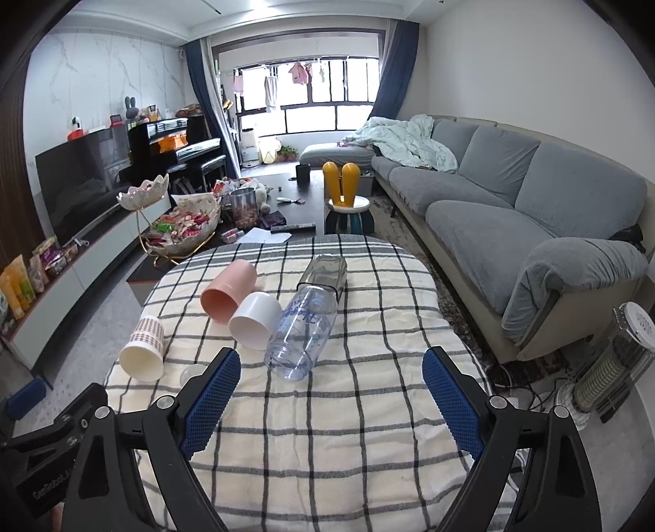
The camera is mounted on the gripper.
Measured point to point, the surface at <325, 159> and the surface at <245, 463> are 253.5 centimetres apart.
Measured point to point, the surface at <411, 313> and the surface at <420, 127> are 251.3 centimetres apart.
Measured point to point, the surface at <463, 242> and the surface at <471, 106> are 196.7 centimetres apart.
From where the picture was taken, the surface at <463, 242> is about 81.9 centimetres away.
Given the surface at <325, 159> and the surface at <245, 463>, the farther one from the lens is the surface at <325, 159>.
The camera is separated from the surface at <411, 313> by 39.2 centimetres.
The surface at <471, 106> is at a depth of 169.7 centimetres.
